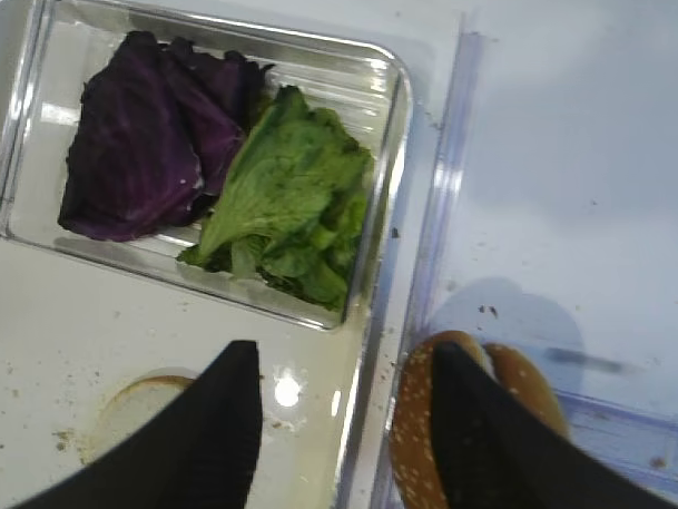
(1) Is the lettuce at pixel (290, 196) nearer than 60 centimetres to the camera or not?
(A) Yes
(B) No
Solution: (A)
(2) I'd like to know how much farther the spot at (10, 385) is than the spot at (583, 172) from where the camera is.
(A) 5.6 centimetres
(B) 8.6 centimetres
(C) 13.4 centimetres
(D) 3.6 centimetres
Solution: (A)
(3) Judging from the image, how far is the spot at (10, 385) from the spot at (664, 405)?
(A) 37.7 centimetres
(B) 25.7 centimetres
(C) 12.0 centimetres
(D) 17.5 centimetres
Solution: (A)
